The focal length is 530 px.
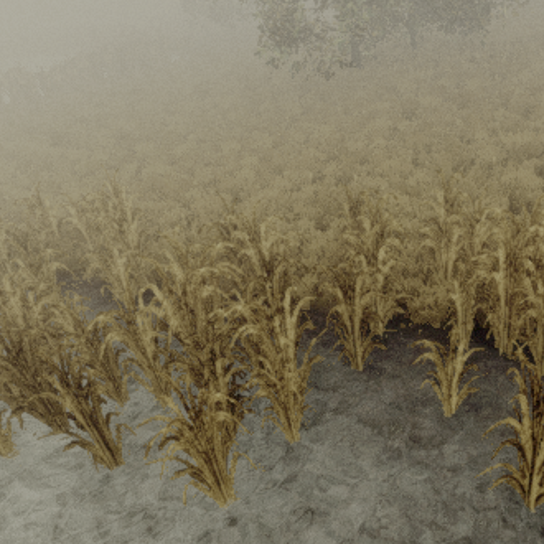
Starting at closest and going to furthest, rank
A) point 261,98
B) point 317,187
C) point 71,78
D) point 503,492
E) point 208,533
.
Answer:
point 503,492
point 208,533
point 317,187
point 261,98
point 71,78

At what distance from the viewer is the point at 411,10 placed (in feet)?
70.3

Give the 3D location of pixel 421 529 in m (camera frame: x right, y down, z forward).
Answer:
(1.43, 2.46, 4.77)

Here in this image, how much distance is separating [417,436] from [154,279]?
582 centimetres

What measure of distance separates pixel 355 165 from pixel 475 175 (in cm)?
302

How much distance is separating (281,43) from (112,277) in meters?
12.5

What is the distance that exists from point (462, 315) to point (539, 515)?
2575 millimetres

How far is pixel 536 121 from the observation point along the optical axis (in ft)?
43.9

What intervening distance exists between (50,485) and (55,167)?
13039 millimetres

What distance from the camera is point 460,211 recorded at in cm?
760

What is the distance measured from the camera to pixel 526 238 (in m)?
5.86

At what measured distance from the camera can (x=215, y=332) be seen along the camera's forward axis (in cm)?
675

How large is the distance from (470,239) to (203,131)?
1145cm

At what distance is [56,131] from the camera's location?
21.1 metres

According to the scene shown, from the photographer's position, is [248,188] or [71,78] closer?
[248,188]

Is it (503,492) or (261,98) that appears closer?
(503,492)

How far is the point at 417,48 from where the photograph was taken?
81.4ft

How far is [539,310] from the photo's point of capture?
5.49 meters

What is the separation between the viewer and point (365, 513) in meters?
5.05

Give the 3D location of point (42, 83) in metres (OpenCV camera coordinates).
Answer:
(-11.97, -9.95, 30.31)

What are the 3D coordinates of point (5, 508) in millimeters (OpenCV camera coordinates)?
(-2923, 2655, 6168)

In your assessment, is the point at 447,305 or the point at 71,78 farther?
the point at 71,78

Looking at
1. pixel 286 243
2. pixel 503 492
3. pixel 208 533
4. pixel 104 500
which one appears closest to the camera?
pixel 503 492
